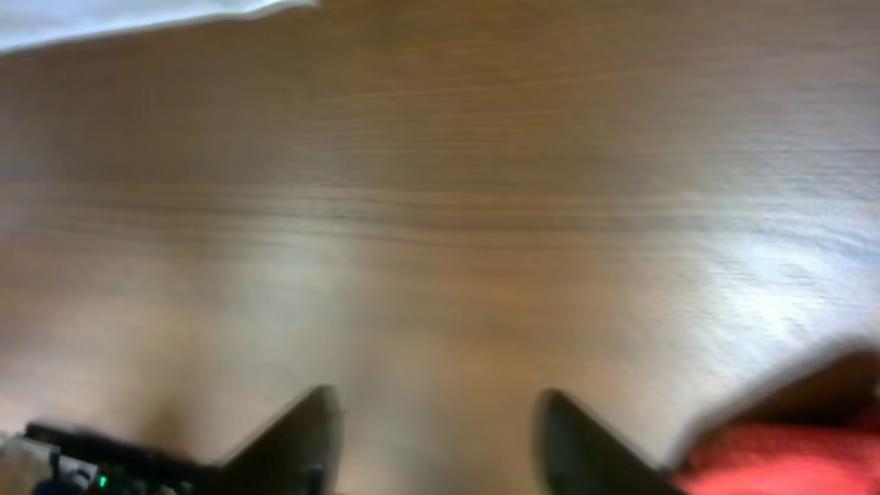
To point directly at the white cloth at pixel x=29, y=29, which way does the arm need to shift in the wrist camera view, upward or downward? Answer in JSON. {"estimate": "up"}
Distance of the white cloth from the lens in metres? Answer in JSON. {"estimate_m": 0.20}
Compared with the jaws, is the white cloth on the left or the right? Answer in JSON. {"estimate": "left"}
